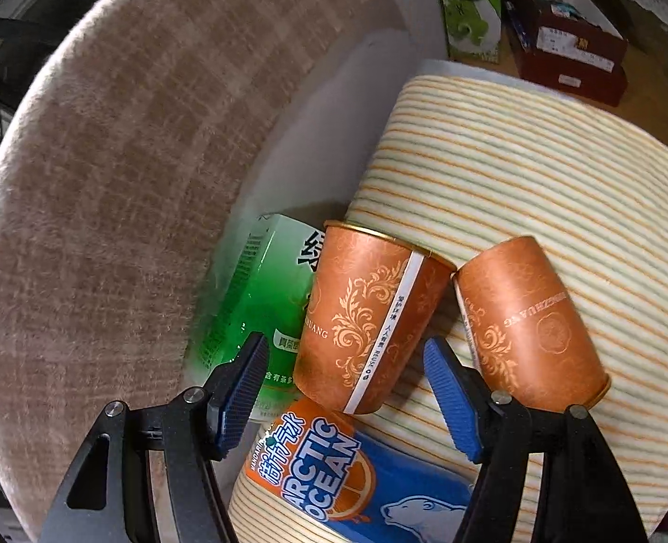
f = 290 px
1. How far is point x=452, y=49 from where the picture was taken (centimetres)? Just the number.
42.9
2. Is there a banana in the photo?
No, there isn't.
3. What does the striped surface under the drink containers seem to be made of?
It seems to be made of fabric.
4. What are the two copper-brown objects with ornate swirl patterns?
Paper cups
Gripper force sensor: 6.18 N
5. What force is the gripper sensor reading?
6.18 N
